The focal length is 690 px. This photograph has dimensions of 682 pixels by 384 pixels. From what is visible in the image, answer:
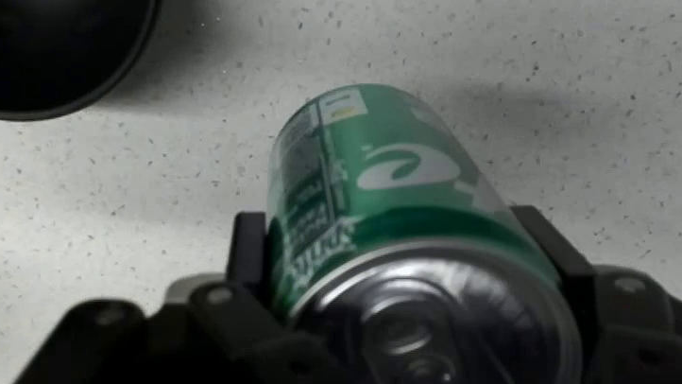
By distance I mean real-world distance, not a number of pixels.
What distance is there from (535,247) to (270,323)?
0.054 metres

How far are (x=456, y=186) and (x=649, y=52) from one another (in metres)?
0.209

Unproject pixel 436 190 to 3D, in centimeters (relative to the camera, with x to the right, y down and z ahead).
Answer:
(1.9, 0.0, 14.1)

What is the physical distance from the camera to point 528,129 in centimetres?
32.8

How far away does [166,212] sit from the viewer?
0.345 meters

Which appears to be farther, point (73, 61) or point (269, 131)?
point (269, 131)

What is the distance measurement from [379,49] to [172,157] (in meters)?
0.112

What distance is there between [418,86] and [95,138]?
15.6cm

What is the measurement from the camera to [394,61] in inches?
12.23

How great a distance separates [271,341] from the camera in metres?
0.099

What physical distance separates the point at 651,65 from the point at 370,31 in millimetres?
122

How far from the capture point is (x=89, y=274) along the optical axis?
363 millimetres

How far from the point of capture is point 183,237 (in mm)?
352

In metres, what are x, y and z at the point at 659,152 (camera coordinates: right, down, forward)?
(0.144, -0.018, 0.335)

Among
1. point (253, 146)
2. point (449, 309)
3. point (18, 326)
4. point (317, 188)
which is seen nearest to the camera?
point (449, 309)

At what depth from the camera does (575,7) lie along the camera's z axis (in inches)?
11.89

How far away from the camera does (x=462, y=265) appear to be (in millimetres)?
128

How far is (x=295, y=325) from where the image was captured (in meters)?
0.130

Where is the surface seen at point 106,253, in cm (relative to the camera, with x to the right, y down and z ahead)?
(-12.5, 3.3, 35.6)

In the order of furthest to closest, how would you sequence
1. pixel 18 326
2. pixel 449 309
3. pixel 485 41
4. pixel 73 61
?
pixel 18 326
pixel 485 41
pixel 73 61
pixel 449 309

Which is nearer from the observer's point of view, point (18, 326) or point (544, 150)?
point (544, 150)

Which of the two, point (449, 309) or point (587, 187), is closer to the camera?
point (449, 309)
